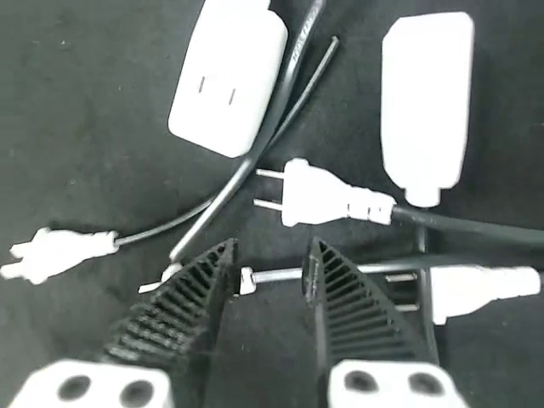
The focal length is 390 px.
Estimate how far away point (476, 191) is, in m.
0.138
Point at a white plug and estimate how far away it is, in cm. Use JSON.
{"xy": [53, 251], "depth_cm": 18.0}
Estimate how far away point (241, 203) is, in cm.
16.2
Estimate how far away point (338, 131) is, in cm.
14.5
